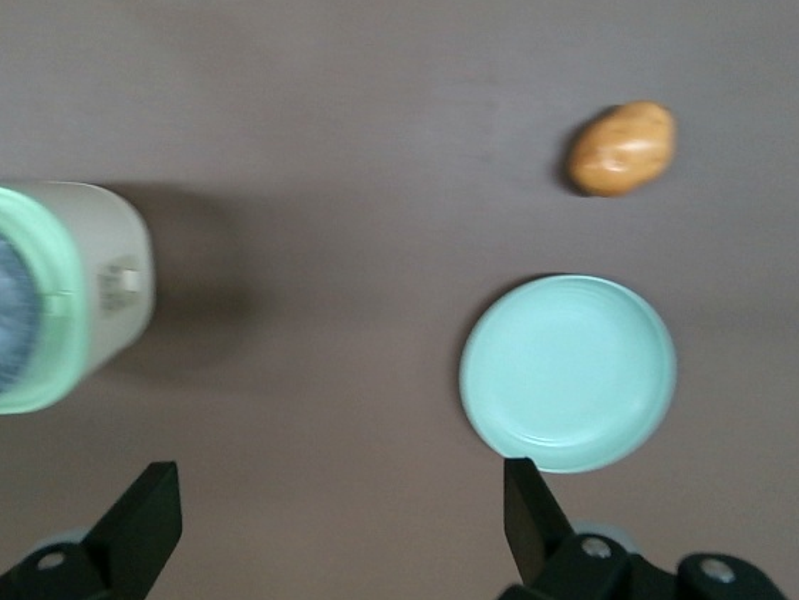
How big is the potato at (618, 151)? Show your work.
Real size ≈ 9.4 cm
Edge pixels: (570, 176), (674, 124)
Apparent size = √((674 - 570)² + (176 - 124)²) = 116 px
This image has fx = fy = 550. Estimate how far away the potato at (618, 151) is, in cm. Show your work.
Depth = focal length · real size / apparent size = 550 · 9.4 / 116 = 44.6 cm
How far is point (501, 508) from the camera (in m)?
0.573
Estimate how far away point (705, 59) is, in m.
0.492
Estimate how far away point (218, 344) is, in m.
0.543
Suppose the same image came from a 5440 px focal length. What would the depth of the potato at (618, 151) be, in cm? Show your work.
Depth = focal length · real size / apparent size = 5440 · 9.4 / 116 = 440.8 cm
